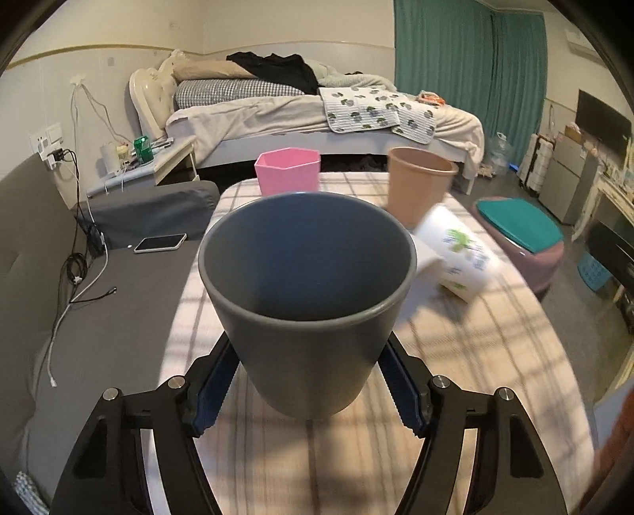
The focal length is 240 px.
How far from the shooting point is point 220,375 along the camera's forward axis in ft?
0.275

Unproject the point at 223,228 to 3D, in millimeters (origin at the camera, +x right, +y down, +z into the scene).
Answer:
(-33, -17, 89)

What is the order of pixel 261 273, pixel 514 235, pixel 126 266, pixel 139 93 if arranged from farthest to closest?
pixel 139 93
pixel 126 266
pixel 514 235
pixel 261 273

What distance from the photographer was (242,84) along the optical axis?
107.2cm

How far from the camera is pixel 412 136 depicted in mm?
1132

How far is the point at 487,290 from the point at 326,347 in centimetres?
23.7

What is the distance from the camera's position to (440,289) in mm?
214

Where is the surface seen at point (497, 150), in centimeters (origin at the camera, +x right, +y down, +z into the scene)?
(199.5, -127.2, 175.5)

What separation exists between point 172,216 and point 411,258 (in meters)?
0.677

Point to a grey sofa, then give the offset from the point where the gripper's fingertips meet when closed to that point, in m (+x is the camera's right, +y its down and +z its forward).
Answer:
[142, 317], offset (-0.354, 0.063, 0.299)

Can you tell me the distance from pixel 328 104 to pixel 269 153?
1100 mm

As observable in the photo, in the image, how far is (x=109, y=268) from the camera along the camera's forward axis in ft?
1.774

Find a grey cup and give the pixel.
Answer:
[307, 317]

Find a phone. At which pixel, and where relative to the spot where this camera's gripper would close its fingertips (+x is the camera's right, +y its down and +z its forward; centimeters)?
(161, 243), offset (-41.5, -11.4, 46.8)

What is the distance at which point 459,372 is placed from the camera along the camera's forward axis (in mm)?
153

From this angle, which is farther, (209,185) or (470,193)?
(470,193)

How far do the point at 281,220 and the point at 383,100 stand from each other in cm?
138.9

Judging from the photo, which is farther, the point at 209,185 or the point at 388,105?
the point at 388,105

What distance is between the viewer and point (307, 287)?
0.441 feet

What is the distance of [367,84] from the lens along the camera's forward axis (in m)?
1.228
